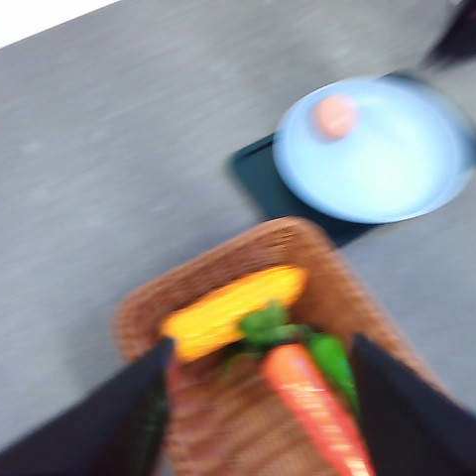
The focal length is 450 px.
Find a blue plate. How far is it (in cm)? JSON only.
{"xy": [408, 158], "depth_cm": 53.1}
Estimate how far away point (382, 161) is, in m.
0.529
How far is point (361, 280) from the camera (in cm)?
45.9
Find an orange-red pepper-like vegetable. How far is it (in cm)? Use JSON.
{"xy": [289, 367], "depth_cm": 36.7}
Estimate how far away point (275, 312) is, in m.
0.394
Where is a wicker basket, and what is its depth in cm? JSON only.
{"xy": [231, 426], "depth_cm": 38.4}
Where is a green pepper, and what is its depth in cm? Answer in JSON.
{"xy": [326, 347], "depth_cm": 37.9}
